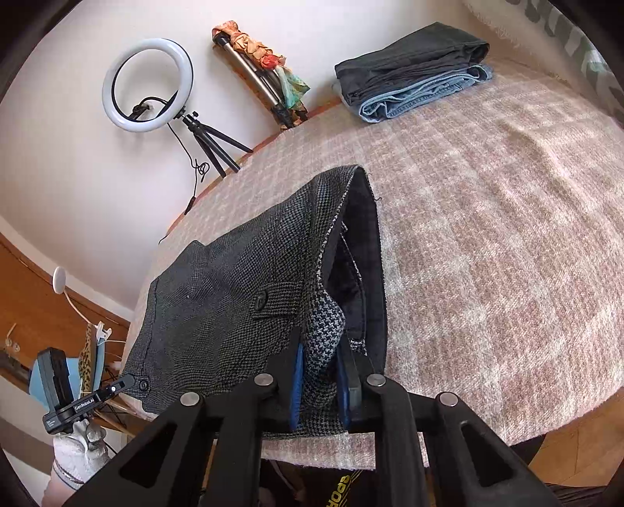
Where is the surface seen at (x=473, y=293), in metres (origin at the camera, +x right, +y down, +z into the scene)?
(0.101, 0.015, 0.128)

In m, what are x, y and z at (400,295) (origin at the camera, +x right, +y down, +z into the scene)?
(0.059, 0.018, 0.159)

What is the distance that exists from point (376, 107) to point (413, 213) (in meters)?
0.194

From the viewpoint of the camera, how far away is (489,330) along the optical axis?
0.112 metres

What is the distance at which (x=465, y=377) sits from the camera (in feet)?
0.353

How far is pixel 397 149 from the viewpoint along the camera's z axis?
0.775 ft

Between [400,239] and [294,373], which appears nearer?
[294,373]

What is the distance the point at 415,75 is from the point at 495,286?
0.291 metres

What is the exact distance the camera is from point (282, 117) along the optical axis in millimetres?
442

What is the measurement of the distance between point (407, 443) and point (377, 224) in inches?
6.34

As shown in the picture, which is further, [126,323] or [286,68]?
[126,323]

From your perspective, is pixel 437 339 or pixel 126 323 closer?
pixel 437 339

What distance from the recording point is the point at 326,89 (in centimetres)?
44.9

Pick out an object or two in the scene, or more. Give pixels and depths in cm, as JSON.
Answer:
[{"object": "pants", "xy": [234, 304], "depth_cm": 19.8}, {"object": "folded tripod", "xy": [265, 78], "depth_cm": 38.2}]

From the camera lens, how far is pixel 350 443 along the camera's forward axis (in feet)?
0.410

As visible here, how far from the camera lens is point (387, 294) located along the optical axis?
6.48 inches

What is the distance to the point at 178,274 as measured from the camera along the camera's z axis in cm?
31.3

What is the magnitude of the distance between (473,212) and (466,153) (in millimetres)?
79
